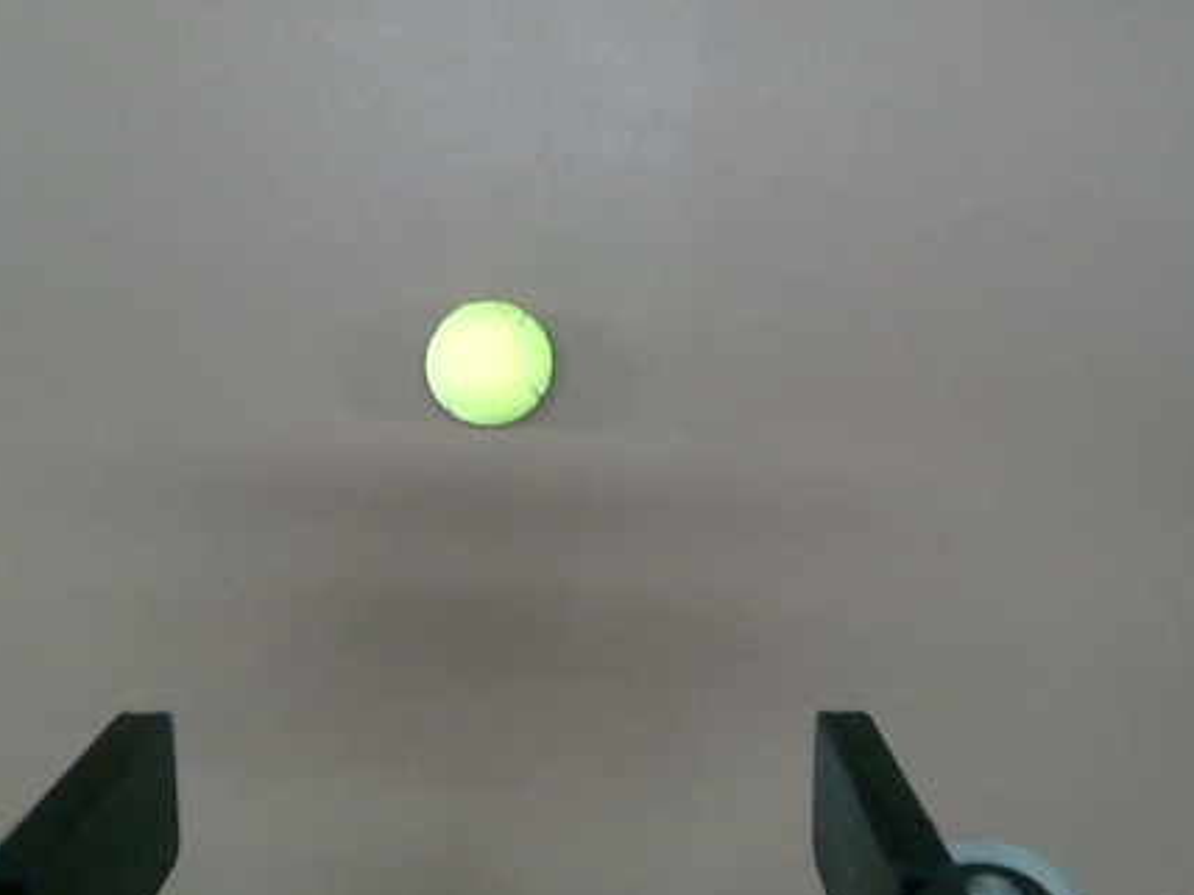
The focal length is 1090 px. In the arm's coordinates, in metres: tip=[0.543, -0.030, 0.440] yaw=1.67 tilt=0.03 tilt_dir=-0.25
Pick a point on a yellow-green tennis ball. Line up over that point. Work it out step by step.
Yellow-green tennis ball: pixel (486, 349)
Where the gripper would land: (556, 344)
Gap right in the image ≈ -0.035 m
Gap up in the image ≈ 0.004 m
Image right, in the arm's axes = (cos(yaw), sin(yaw)) = (cos(1.67), sin(1.67)) = (-0.099, 0.995)
Image up, in the arm's axes = (-sin(yaw), cos(yaw)) = (-0.995, -0.099)
Move = gap right * image right + gap up * image up = -0.035 * (-0.099, 0.995) + 0.004 * (-0.995, -0.099) = (-0.001, -0.035) m
Target = tip + move = (0.543, -0.030) + (-0.001, -0.035) = (0.542, -0.065) m
Length of the move = sqrt((-0.001)^2 + (-0.035)^2) = 0.035 m
Lined up already (within 0.02 m)? 0.035 >= 0.02, so no
